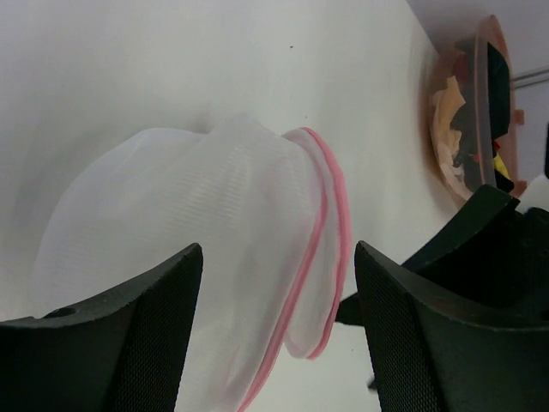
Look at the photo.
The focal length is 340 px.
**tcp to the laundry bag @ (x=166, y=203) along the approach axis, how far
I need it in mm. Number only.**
74

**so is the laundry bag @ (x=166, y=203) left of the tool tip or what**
Yes

